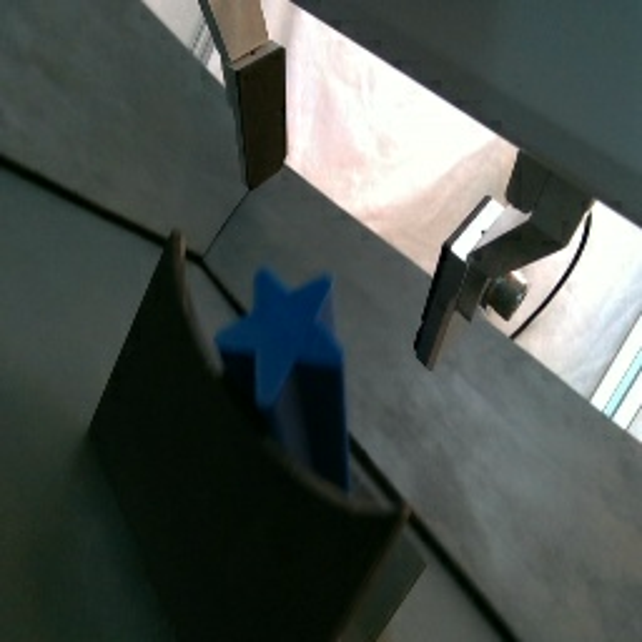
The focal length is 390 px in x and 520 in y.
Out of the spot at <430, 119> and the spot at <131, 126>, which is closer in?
I'd say the spot at <131, 126>.
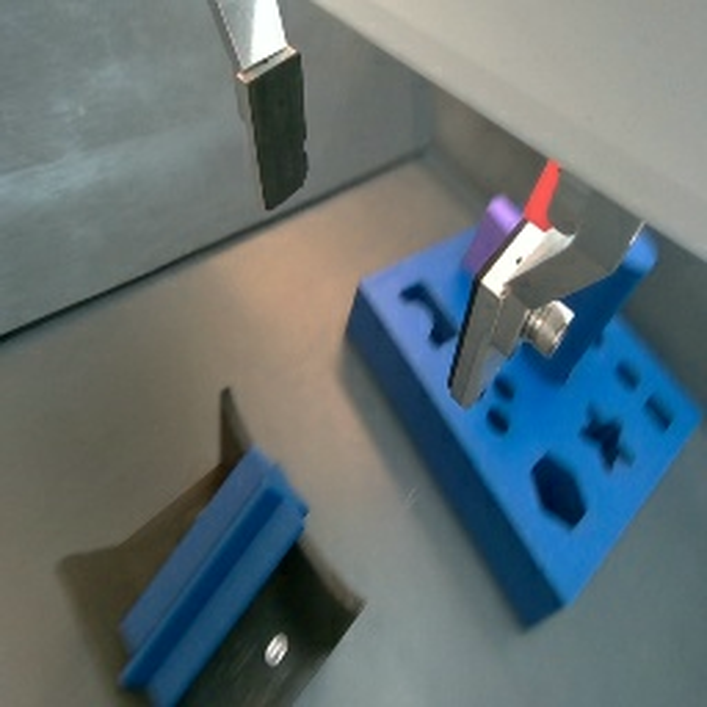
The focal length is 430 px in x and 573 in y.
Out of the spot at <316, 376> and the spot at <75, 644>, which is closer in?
I'd say the spot at <75, 644>.
